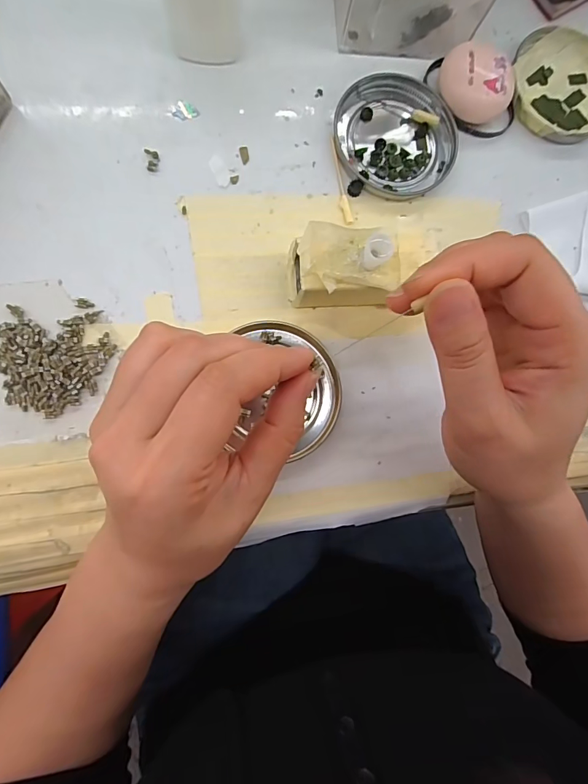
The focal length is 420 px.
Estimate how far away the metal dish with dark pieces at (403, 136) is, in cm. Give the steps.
Endpoints: (396, 73), (396, 201)
Actual size ~ 8.2 cm
Apparent size = 201 - 73 = 128 px
Depth = focal length * actual size / apparent size = 420 * 8.2 / 128 = 26.9 cm
